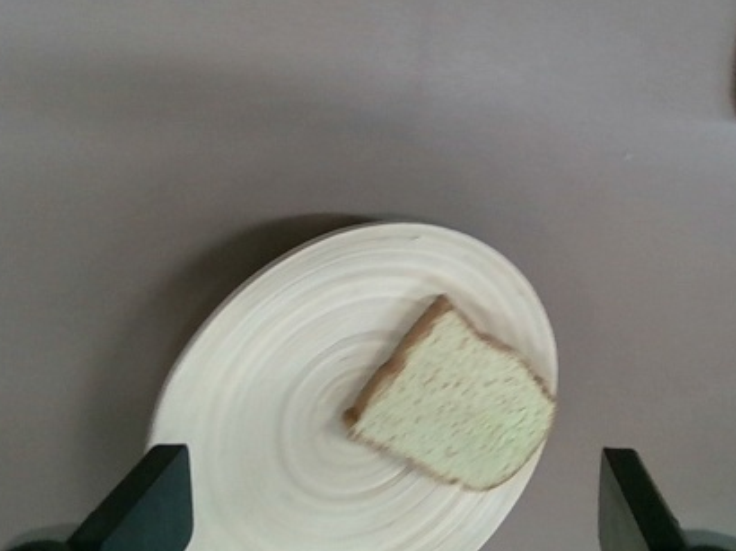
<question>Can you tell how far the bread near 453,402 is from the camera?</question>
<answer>20.2 inches</answer>
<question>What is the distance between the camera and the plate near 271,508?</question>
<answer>19.7 inches</answer>
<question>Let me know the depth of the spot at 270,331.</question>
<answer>17.7 inches</answer>
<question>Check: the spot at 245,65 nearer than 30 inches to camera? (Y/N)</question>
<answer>Y</answer>
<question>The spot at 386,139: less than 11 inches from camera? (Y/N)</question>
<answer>N</answer>
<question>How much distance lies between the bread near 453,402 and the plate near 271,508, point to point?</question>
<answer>5.7 inches</answer>
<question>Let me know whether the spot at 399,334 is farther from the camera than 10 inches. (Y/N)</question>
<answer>Y</answer>
